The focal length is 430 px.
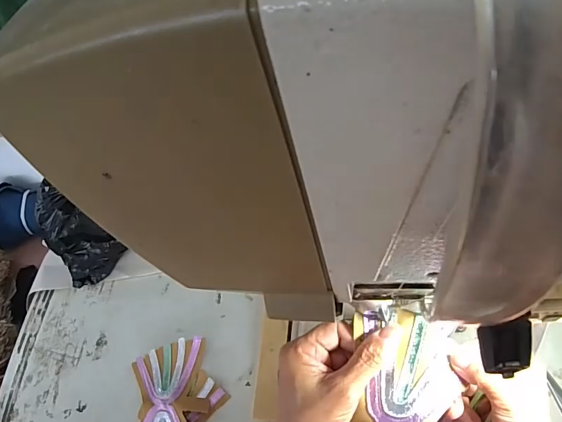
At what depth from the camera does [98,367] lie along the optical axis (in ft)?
1.634

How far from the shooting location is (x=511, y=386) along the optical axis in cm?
22.8

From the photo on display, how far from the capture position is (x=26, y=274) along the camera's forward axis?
0.714m

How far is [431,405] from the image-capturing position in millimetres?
245

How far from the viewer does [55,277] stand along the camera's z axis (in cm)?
60.9
